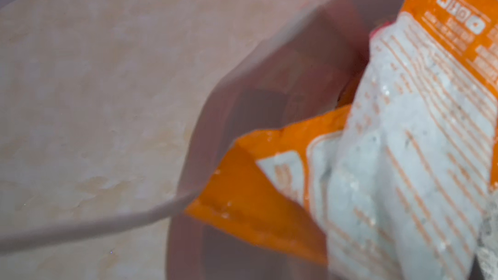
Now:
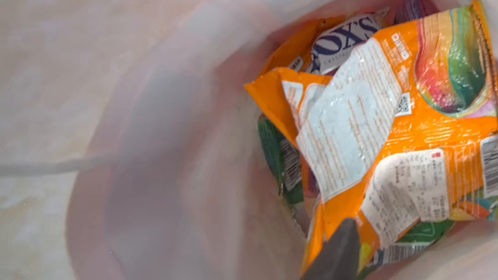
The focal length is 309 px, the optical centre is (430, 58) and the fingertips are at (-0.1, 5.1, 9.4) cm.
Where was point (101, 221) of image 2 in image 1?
[200, 270]
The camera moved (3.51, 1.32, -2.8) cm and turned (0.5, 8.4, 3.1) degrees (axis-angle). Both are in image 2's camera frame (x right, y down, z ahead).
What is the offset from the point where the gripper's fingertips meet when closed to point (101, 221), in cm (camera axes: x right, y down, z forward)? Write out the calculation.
Match in image 1: (200, 270)
Lens distortion: small
Corrected for the turn = (200, 270) rotated by (-0.5, -8.4, -3.1) degrees = (133, 318)
Parallax in y = 318 - 221 = 97 px
Pixels from centre = 318 - 58 = 260 px
Depth = (focal length · move down - pixels from centre · move ahead) / parallax = (309 · 1.32 - 260 · (-2.8)) / 97 = (407.88 - (-728)) / 97 = 1135.88 / 97 = 11.7 cm
Right of the camera ≈ -12.5 cm
Down from the camera ≈ 5.8 cm
Offset = (right, down, depth) - fingertips = (-12.5, 5.8, 11.7) - (-0.1, 5.1, 9.4) = (-12.4, 0.7, 2.3) cm
Is that point where the fingertips would close? no
